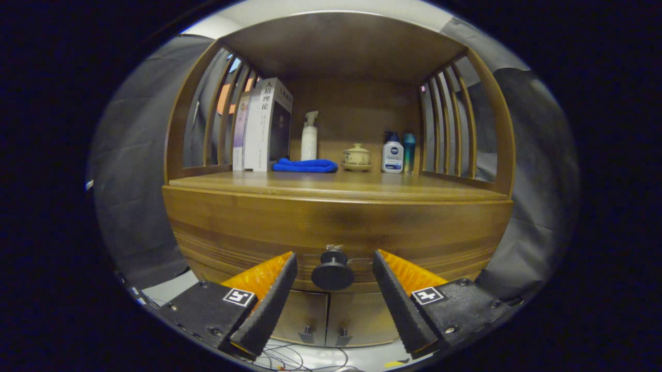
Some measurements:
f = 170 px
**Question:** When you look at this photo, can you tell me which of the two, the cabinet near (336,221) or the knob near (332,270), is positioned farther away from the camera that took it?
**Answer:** cabinet

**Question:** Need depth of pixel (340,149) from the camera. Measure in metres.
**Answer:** 0.49

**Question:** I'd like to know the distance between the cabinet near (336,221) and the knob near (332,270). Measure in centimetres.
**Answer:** 5

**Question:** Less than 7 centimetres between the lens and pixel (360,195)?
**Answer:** no

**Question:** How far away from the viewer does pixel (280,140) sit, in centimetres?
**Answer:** 40

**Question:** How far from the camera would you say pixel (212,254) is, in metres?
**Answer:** 0.16

